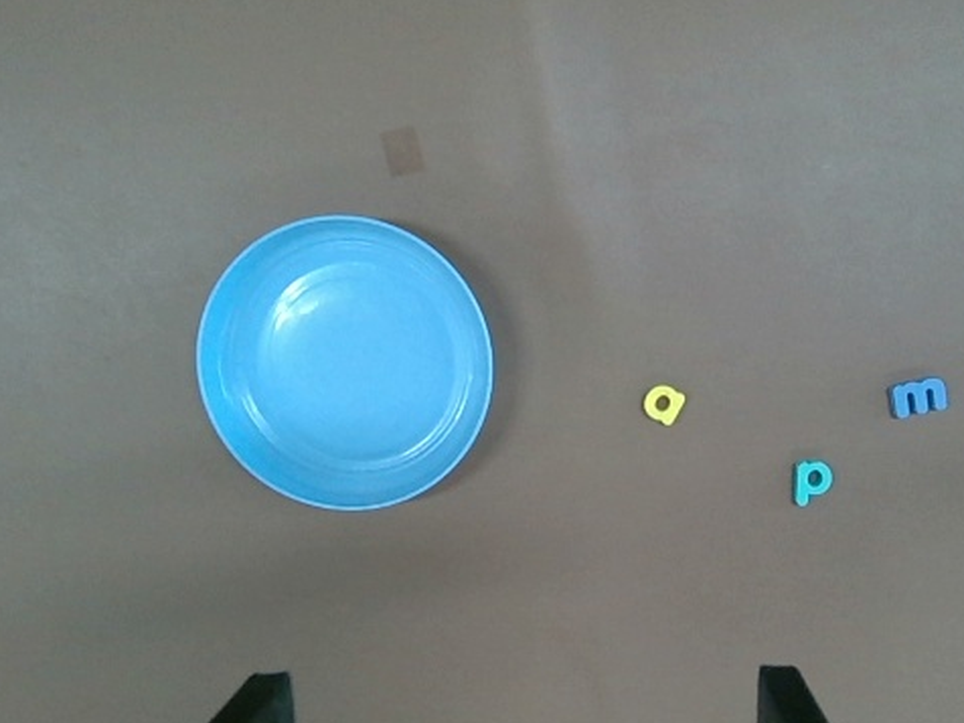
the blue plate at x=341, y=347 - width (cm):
19.6
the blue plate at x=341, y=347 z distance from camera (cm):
53.9
